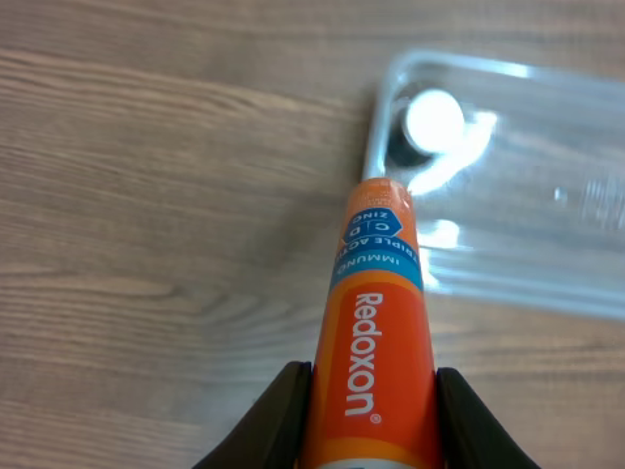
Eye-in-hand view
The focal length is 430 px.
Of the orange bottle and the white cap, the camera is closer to the orange bottle.
